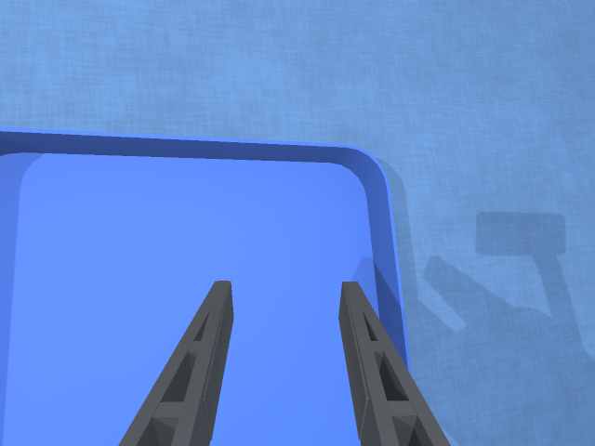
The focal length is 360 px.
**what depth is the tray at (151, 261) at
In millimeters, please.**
205 millimeters

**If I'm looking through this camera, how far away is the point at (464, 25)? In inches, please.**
12.3 inches

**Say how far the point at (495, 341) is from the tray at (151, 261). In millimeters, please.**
241 millimeters

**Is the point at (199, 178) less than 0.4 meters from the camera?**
yes

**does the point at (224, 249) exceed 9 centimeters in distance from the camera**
yes

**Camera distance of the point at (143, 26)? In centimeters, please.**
23.3 centimeters

